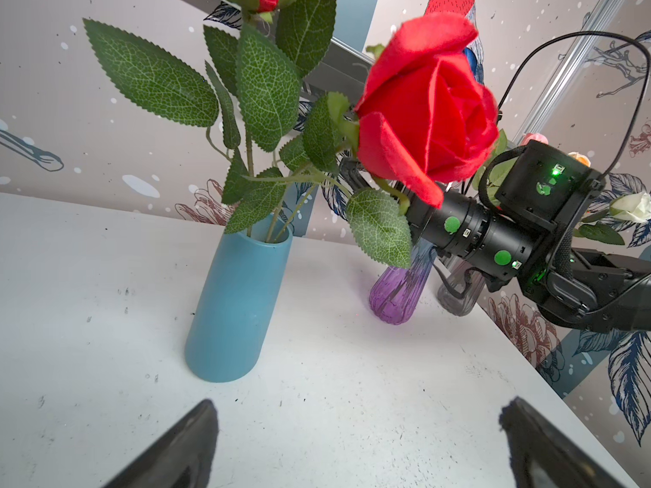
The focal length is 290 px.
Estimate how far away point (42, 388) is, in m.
0.311
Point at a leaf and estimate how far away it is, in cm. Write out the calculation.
Location: (147, 74)
Edge pixels: (132, 101), (160, 48)
Size in pixels = √((160 − 132)² + (101 − 48)²) = 60 px
True size ≈ 3.5 cm
Distance from the camera = focal length × true size ÷ size in pixels = 290 × 3.5 ÷ 60 = 16.9 cm
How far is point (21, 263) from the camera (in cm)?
40.7
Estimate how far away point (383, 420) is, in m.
0.453
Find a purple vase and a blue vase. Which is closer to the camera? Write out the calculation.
Purple vase: pixel (397, 289), depth ≈ 61.4 cm
Blue vase: pixel (237, 303), depth ≈ 33.4 cm
Comparison: 33.4 < 61.4
Answer: blue vase
